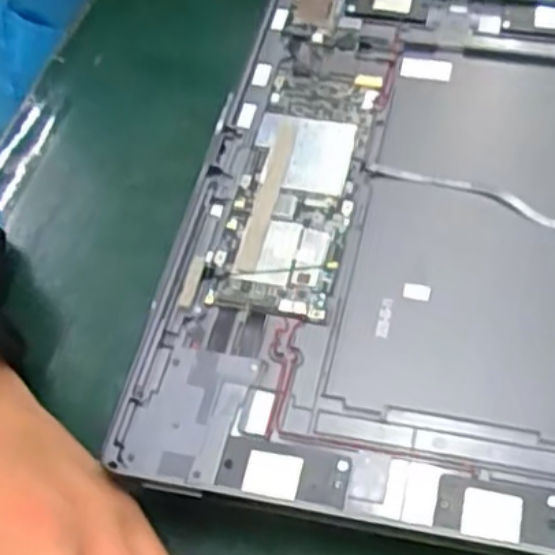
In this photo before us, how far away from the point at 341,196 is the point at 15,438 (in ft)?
0.487

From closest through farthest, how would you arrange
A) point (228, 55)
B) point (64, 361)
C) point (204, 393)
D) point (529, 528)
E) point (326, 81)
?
point (529, 528) → point (204, 393) → point (64, 361) → point (326, 81) → point (228, 55)

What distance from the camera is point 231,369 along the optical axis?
27.6cm

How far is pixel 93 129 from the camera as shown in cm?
60.1

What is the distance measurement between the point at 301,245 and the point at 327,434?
7.6cm

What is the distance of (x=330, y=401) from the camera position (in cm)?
26.9

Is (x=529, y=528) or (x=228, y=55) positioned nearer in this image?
(x=529, y=528)

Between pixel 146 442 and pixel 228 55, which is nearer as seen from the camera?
pixel 146 442

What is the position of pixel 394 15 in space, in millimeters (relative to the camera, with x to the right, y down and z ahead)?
(52, -115, 379)

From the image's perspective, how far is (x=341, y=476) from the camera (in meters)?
0.252

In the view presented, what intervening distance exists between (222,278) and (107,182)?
0.346m

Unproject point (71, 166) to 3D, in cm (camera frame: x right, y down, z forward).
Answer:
(-15.0, -8.0, 62.1)

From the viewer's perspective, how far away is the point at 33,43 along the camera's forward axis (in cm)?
63.0

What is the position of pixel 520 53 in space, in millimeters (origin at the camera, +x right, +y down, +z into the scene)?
(105, -96, 366)

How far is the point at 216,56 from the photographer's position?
52.0 cm

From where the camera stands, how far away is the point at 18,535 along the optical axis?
0.710ft

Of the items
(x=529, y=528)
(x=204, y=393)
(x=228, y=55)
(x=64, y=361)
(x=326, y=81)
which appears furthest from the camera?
(x=228, y=55)

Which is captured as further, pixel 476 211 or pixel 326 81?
pixel 326 81

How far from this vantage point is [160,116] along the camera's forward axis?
578 mm

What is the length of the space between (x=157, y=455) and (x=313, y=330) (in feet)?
0.225

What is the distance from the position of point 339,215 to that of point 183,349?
8.0cm

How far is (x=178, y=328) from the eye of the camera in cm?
28.8

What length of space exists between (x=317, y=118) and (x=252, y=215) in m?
0.055
